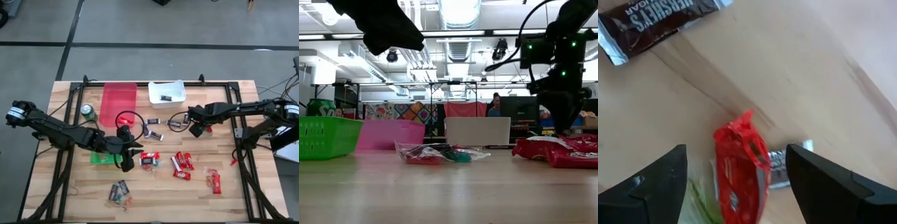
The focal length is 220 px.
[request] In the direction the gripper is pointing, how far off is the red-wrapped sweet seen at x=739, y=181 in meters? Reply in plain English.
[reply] The red-wrapped sweet seen at x=739, y=181 is 0.013 metres ahead.
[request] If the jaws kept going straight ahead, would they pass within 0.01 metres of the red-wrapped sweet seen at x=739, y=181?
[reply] no
